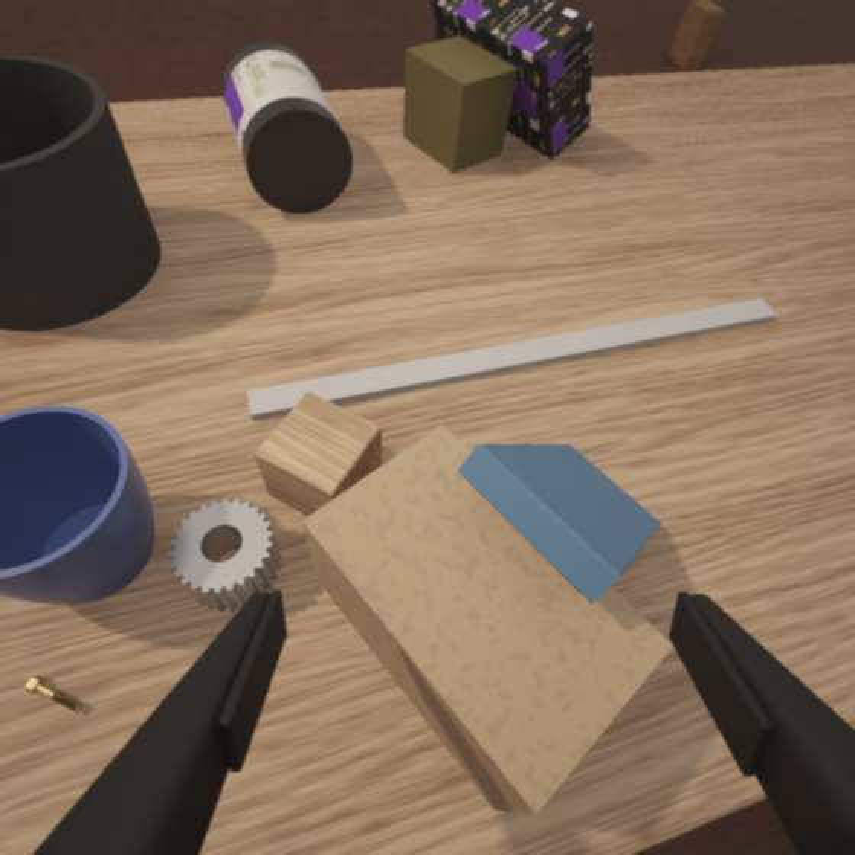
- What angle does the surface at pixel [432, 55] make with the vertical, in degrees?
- 89 deg.
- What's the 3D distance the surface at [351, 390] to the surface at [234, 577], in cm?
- 10.3cm.
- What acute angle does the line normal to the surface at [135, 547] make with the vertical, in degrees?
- 80 deg.
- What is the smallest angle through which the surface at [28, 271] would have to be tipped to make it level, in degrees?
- 89 deg.
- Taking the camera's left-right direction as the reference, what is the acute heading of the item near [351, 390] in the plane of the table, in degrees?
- 17 deg.
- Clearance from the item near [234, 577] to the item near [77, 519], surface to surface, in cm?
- 0.9cm.
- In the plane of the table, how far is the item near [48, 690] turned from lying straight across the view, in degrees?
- 23 deg.
